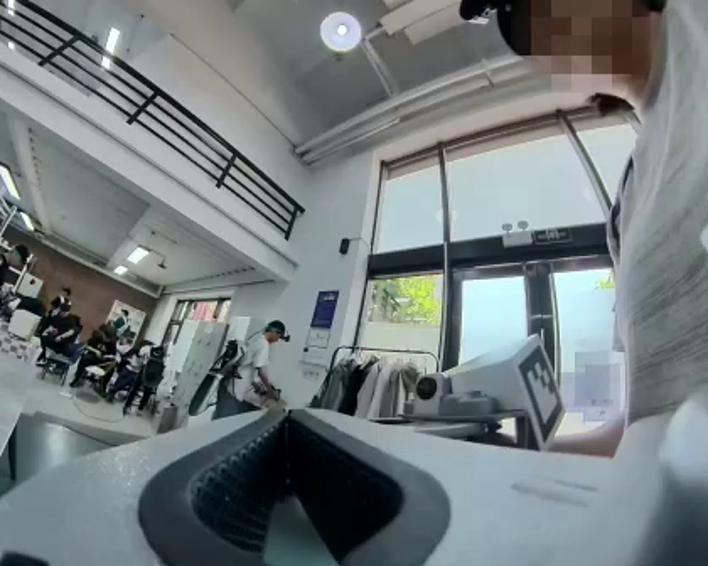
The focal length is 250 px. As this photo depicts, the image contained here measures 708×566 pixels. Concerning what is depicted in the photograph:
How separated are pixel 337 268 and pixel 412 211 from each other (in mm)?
1259

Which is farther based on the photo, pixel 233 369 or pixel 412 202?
pixel 412 202

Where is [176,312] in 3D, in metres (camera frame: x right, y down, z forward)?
(-4.313, 0.741, 5.183)

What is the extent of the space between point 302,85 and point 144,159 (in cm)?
302.2

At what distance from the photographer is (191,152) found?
2.48m

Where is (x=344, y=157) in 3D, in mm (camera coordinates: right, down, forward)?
(-90, -2162, 4172)

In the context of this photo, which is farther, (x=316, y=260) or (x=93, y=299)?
(x=93, y=299)

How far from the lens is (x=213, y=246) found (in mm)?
3463

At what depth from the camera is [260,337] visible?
244.7cm

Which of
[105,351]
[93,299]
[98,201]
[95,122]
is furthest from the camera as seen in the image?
[93,299]

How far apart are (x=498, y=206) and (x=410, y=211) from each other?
1.08 m

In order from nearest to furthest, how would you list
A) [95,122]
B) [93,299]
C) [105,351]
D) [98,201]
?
[95,122] → [98,201] → [105,351] → [93,299]

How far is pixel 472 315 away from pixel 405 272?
88.6 centimetres

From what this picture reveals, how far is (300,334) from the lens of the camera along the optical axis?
9.628 feet

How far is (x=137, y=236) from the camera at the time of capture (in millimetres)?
3268

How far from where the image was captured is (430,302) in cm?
271.4

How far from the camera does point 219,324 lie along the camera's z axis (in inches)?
125.39

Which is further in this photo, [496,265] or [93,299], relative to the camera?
[93,299]

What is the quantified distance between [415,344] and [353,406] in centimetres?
89.8

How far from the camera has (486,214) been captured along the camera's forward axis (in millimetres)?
2834

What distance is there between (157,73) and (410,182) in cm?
380.3

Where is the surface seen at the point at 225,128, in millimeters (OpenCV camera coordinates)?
(-1744, -2283, 3010)

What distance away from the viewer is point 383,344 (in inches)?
107.88
